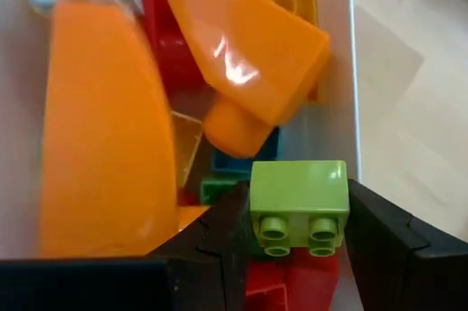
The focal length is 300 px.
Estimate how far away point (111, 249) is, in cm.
9.1
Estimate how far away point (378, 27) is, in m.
0.18
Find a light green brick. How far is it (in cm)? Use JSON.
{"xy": [299, 205], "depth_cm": 8.8}
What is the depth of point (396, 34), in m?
0.18
